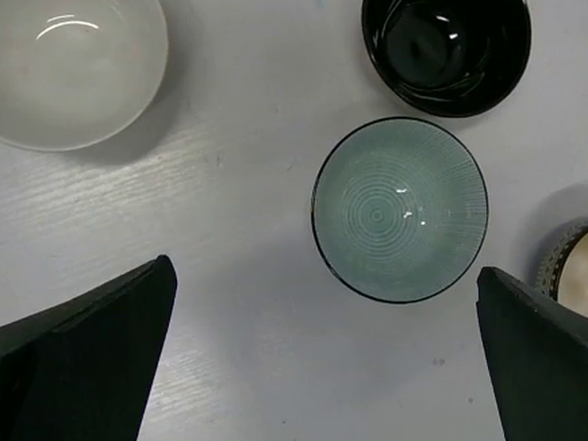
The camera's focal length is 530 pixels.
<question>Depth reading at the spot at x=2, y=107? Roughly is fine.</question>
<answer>291 mm from the camera.</answer>
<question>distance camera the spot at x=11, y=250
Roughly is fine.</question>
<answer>Somewhere near 338 mm.</answer>
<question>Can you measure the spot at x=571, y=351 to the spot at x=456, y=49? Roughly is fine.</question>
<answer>I'd say 318 mm.</answer>
